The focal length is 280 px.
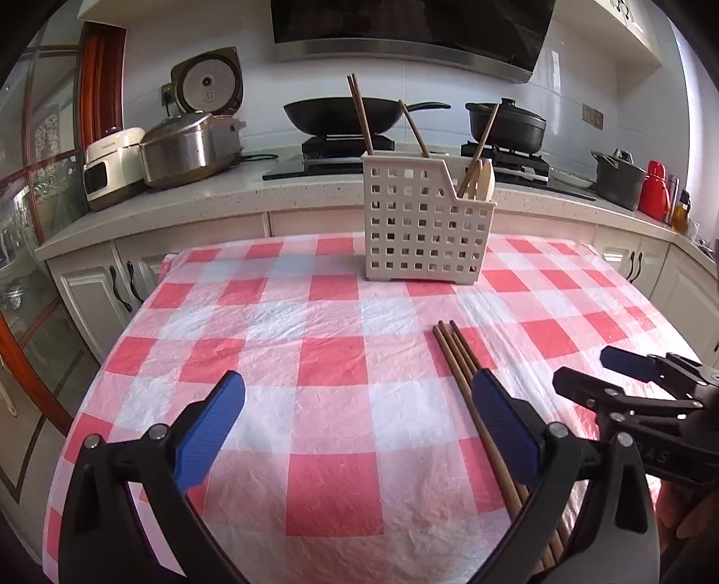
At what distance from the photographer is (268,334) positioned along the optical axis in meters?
0.26

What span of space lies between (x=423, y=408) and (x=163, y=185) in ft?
2.47

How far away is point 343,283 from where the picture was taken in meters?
0.33

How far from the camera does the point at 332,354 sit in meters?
0.24

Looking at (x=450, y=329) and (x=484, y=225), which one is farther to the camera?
(x=484, y=225)

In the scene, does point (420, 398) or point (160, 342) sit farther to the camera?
point (160, 342)

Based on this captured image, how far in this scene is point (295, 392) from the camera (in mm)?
203

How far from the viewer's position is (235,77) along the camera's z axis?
0.62 m

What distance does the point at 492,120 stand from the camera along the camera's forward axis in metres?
0.28

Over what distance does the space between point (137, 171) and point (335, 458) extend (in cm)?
92.0

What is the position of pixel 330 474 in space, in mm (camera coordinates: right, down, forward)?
(-17, 112, 148)

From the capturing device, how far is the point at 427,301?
0.983ft

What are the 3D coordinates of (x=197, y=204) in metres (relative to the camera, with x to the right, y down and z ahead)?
(-0.270, -0.154, 0.392)

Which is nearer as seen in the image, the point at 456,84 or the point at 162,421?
the point at 162,421

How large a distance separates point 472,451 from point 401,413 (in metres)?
0.06

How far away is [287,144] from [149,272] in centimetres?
66.0

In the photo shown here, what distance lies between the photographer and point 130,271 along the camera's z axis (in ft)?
1.51
